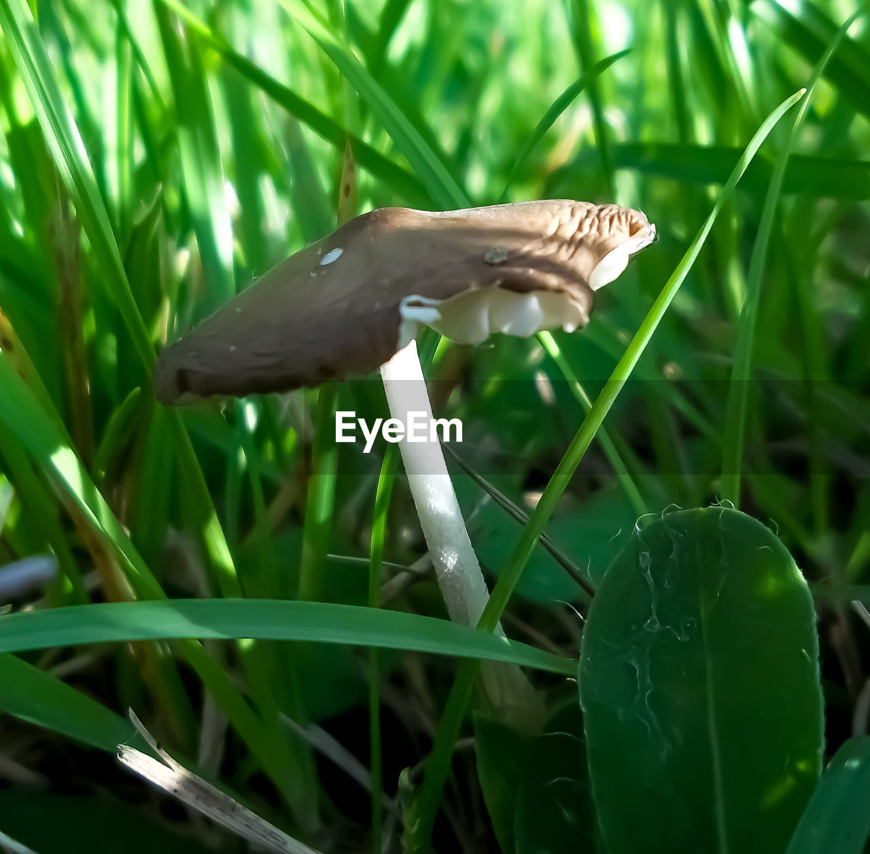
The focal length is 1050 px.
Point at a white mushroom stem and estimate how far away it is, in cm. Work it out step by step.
Pixel: (448, 530)
Edges: (391, 360), (513, 718)
Size in pixels = √((513 − 391)² + (718 − 360)²) = 378 px
Physical size ≈ 3.3 cm
Distance = focal length × physical size / size in pixels = 1050 × 3.3 / 378 = 9.2 cm
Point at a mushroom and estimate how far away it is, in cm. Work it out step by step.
Pixel: (386, 311)
Edges: (164, 401), (654, 227)
Size in pixels = √((654 − 164)² + (401 − 227)²) = 520 px
Physical size ≈ 4.0 cm
Distance = focal length × physical size / size in pixels = 1050 × 4.0 / 520 = 8.1 cm
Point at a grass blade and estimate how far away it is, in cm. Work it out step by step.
Pixel: (754, 301)
Edges: (722, 493), (858, 12)
Size in pixels = √((858 − 722)² + (493 − 12)²) = 500 px
Physical size ≈ 4.2 cm
Distance = focal length × physical size / size in pixels = 1050 × 4.2 / 500 = 8.8 cm
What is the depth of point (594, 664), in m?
0.07
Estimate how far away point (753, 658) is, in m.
0.07
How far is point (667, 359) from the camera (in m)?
0.11
